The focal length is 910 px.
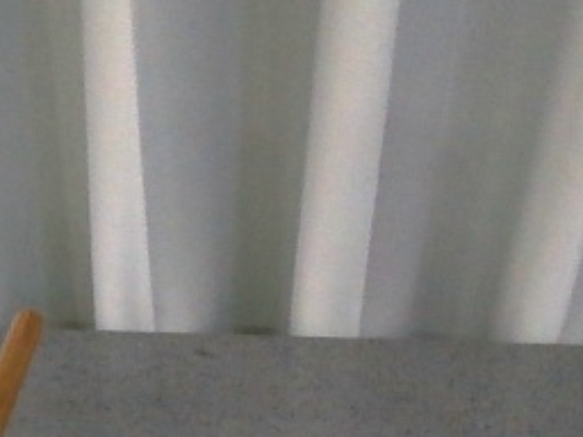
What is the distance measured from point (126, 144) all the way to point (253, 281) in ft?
0.491

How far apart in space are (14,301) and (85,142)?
14.0cm

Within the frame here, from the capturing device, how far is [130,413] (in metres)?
0.565

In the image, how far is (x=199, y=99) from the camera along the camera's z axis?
0.589m

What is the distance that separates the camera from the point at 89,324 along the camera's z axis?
0.687m

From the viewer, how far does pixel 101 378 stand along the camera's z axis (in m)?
0.601

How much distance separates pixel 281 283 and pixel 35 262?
0.596 feet

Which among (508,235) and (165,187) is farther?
(508,235)

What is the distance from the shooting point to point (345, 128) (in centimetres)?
59.4

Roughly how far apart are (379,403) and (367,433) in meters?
0.038

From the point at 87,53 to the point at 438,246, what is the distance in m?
0.277

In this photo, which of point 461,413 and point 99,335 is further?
point 99,335

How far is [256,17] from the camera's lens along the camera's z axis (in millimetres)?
591

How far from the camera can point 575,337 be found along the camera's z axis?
682mm

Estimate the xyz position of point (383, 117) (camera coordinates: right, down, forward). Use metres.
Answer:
(0.057, -0.062, 0.587)

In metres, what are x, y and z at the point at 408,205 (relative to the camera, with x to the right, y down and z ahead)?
(0.079, -0.007, 0.628)

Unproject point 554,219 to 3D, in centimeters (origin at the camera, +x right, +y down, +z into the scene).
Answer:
(18.1, 0.2, 64.3)

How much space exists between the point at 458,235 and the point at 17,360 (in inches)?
14.23

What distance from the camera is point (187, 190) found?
0.612 m

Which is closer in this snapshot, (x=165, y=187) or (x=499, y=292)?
(x=165, y=187)

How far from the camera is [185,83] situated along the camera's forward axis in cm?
57.9
